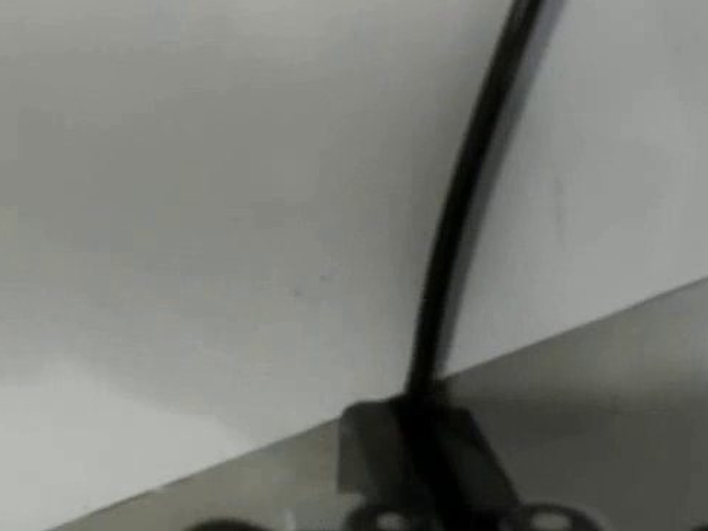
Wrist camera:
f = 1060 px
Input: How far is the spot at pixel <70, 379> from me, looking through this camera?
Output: 16 cm
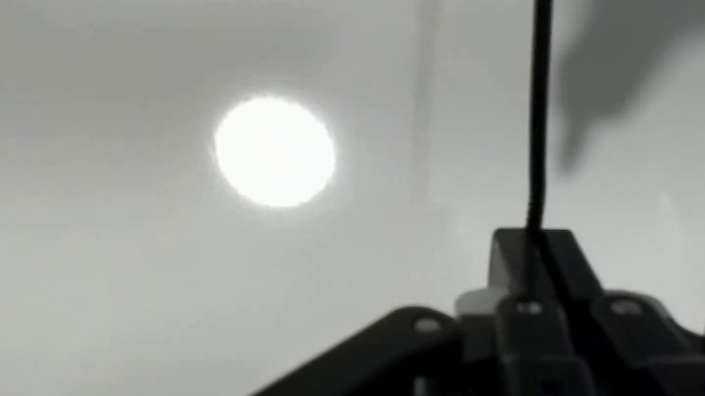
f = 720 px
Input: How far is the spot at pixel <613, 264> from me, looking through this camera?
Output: 22 cm
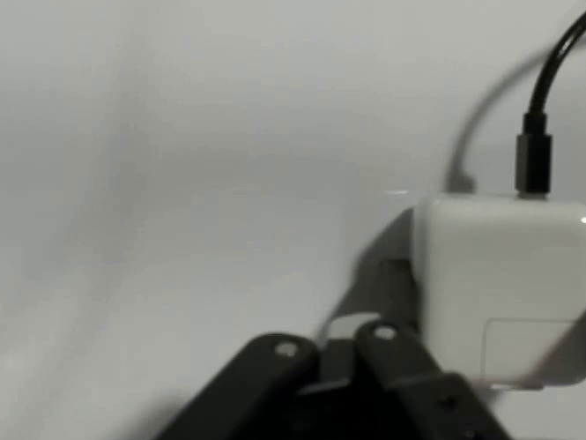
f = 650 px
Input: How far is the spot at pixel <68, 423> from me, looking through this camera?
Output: 16 cm
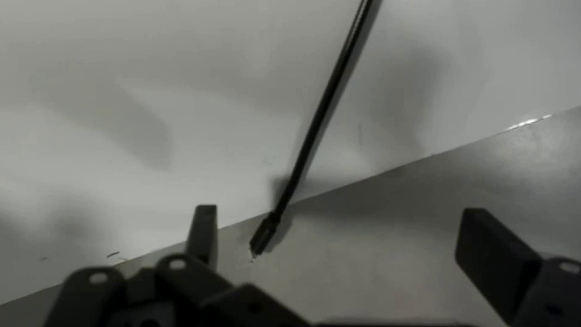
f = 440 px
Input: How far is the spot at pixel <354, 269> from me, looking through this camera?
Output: 21 cm
